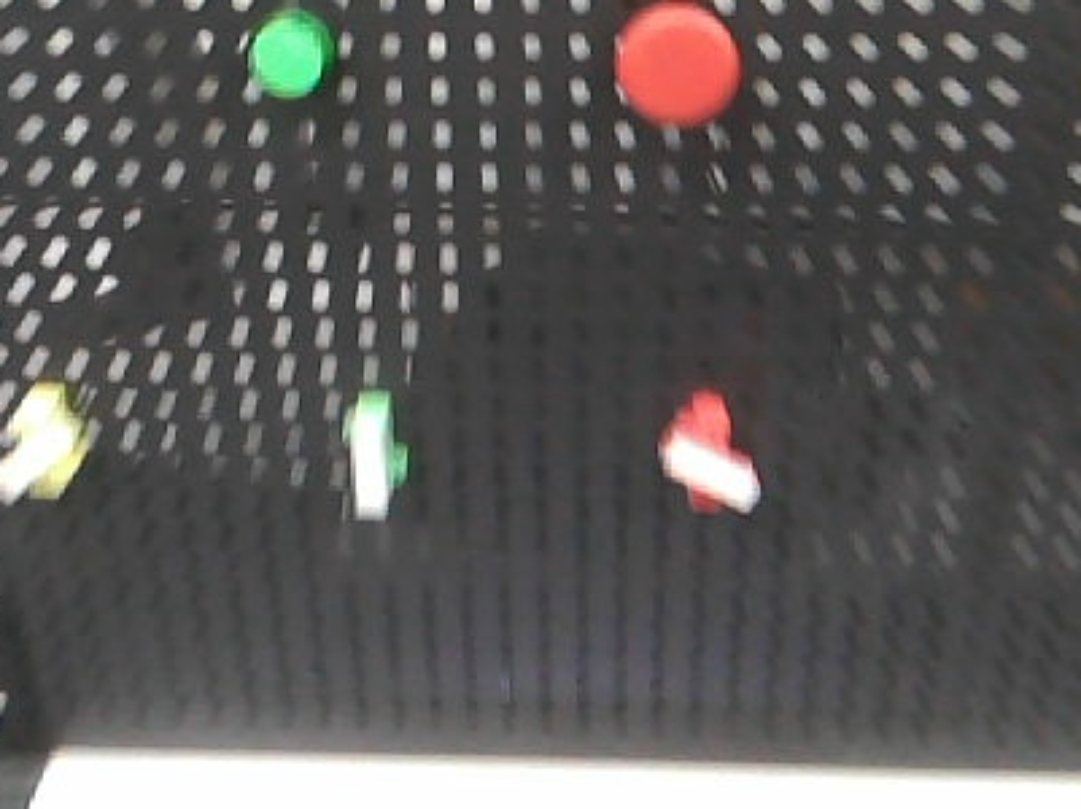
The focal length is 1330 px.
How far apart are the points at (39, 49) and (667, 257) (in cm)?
22.9
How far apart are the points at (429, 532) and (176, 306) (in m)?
0.135
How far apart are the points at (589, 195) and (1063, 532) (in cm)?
23.6
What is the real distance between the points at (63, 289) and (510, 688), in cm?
25.2
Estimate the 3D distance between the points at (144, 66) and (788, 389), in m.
0.258
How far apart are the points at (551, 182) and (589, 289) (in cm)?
4.4
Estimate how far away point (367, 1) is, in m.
0.437
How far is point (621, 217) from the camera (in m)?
0.472
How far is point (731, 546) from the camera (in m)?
0.533
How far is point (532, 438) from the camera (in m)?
0.514
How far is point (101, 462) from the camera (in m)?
0.529
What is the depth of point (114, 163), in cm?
46.7
